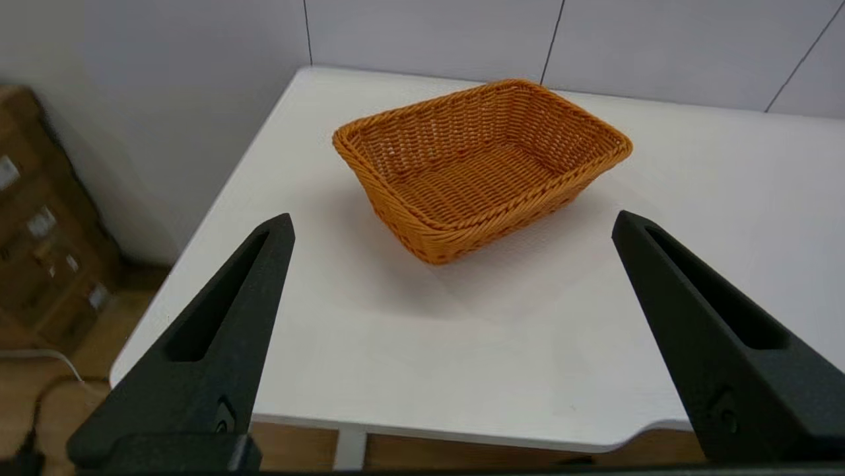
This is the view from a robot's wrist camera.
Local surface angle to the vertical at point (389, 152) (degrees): 14°
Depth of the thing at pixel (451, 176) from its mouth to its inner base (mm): 84 mm
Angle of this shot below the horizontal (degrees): 45°
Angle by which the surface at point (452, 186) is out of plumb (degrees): 88°
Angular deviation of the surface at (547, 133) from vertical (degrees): 11°
